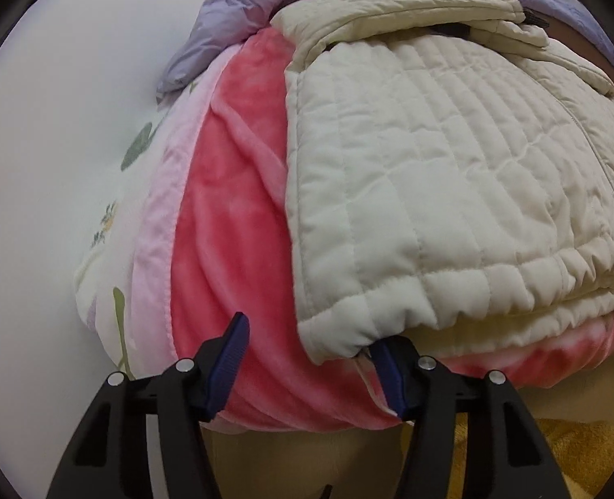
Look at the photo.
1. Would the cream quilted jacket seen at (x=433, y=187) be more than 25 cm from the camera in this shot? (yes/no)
no
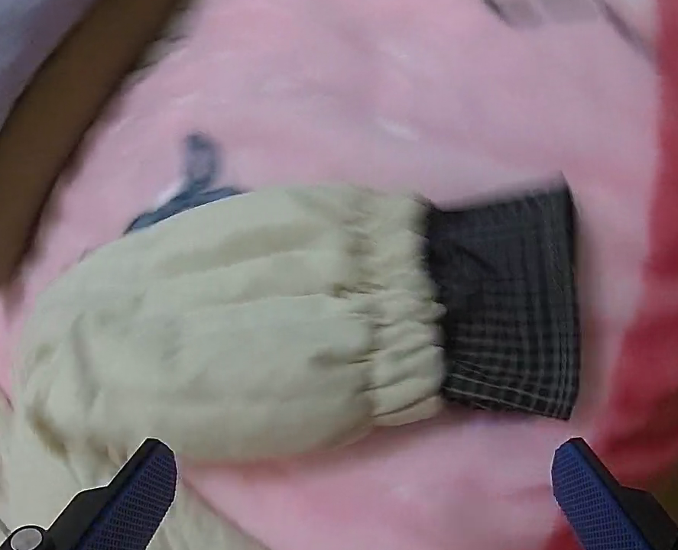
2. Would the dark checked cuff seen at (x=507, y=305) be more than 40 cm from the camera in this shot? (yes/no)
no
